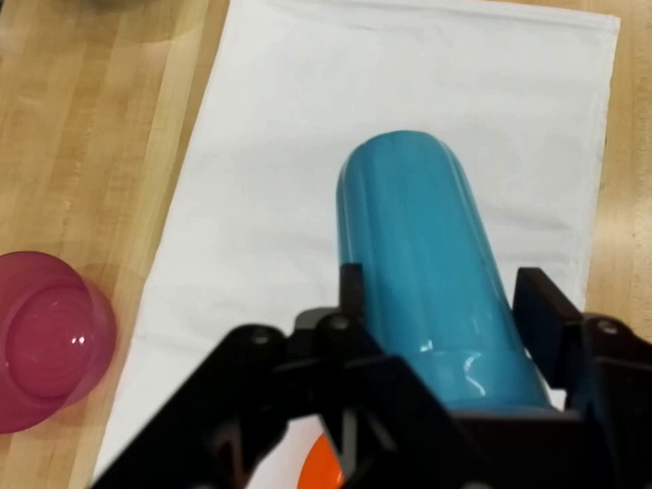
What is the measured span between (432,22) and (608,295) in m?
0.25

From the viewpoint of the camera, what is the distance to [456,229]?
0.532 feet

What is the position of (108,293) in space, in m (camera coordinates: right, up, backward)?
(-0.171, -0.039, -0.404)

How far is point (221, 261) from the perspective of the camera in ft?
1.26

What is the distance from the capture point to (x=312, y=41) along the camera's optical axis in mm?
414

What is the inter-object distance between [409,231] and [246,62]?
1.036ft

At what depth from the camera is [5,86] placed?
479mm

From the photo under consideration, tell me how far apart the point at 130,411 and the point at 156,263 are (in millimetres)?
110

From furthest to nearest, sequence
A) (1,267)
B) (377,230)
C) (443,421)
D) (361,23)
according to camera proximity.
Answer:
(361,23), (1,267), (377,230), (443,421)

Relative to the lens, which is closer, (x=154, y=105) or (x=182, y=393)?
(x=182, y=393)

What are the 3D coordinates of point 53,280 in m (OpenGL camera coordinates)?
(-0.213, -0.029, -0.405)

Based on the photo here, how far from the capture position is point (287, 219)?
15.03 inches

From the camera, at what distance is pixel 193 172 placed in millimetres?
410

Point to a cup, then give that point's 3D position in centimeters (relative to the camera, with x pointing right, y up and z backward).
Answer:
[411, 216], at (2.8, 0.9, -16.3)

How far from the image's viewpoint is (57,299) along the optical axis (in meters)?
0.41

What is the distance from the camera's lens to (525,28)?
38.1cm

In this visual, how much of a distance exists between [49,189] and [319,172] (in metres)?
0.24

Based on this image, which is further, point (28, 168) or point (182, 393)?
point (28, 168)
